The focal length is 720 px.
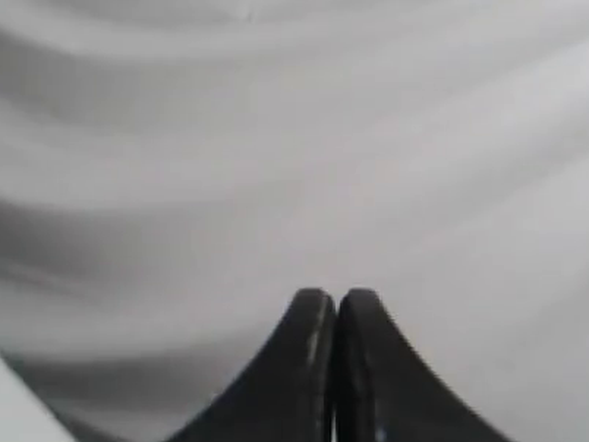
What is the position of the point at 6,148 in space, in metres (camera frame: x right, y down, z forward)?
(-0.263, -0.067, 0.676)

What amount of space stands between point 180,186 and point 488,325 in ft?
1.102

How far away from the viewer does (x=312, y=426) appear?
7.5 cm

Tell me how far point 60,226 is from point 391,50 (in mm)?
328

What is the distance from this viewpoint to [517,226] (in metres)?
0.680

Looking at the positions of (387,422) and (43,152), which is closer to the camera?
(387,422)

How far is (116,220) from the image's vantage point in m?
0.641

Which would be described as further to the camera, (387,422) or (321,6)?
(321,6)

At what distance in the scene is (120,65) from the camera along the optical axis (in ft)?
2.018

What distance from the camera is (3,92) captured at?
679mm

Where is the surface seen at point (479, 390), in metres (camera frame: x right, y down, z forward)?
(0.197, 0.179, 0.772)

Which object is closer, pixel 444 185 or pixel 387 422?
pixel 387 422

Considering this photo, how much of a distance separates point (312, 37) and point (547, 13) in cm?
19.3

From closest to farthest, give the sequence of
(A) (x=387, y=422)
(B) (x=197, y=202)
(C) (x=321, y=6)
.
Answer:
(A) (x=387, y=422)
(C) (x=321, y=6)
(B) (x=197, y=202)

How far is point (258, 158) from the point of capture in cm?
62.8

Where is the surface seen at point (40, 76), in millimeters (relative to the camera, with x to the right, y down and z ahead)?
(-224, -128, 645)

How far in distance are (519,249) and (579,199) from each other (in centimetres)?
7.3

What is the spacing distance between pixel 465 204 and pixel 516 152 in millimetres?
65

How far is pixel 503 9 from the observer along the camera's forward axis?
0.575 meters

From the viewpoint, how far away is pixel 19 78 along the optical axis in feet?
2.151

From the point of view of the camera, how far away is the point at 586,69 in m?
0.590

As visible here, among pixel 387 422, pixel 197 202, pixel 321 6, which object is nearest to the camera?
pixel 387 422

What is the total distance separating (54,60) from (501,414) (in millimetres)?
569
